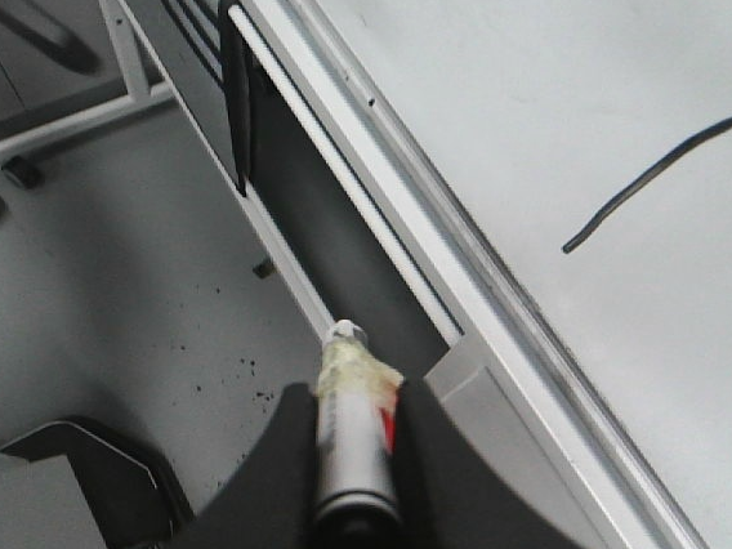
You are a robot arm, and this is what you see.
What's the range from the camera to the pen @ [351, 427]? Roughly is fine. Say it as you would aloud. eleven centimetres
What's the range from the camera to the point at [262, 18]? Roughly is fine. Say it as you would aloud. thirty-nine centimetres
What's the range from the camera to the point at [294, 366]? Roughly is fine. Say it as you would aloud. one hundred thirteen centimetres
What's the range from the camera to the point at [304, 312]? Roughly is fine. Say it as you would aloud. sixty-nine centimetres
